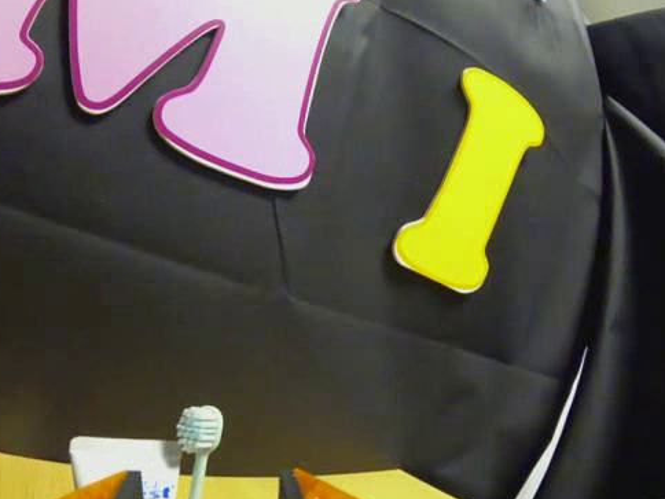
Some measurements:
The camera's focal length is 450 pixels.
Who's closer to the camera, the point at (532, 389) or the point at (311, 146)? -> the point at (311, 146)
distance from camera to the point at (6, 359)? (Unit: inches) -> 10.1 in
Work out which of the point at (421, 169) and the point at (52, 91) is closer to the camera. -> the point at (52, 91)
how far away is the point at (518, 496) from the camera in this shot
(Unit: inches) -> 27.6 in
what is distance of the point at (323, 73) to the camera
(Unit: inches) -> 15.5 in
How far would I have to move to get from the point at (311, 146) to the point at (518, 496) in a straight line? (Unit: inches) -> 32.8 in
